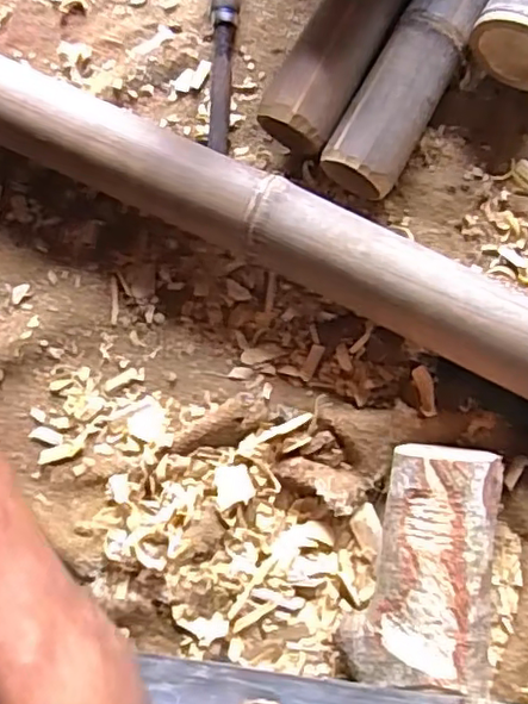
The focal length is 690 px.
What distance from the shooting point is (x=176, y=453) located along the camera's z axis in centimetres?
51.7

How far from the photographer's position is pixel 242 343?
531 millimetres

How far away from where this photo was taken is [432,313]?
44.4cm

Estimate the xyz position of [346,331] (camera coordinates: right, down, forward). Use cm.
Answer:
(6.5, -2.0, 51.8)

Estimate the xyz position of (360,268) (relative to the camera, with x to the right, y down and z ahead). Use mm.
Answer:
(66, -60, 454)

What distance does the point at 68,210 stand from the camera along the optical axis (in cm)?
56.4

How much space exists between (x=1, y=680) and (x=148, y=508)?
262 mm

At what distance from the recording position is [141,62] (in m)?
0.564

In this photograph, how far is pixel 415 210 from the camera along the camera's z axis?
52.2 cm

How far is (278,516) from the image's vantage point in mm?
514

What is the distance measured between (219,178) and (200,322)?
0.380ft

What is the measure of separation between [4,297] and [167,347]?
0.439 ft

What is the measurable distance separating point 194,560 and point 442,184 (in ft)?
1.075

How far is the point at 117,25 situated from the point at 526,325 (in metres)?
0.423

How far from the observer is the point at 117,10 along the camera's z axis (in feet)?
1.893

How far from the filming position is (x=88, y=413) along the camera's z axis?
548mm

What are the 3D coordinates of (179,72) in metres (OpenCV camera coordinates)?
(-0.069, -0.238, 0.560)

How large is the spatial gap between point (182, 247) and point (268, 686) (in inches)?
11.90
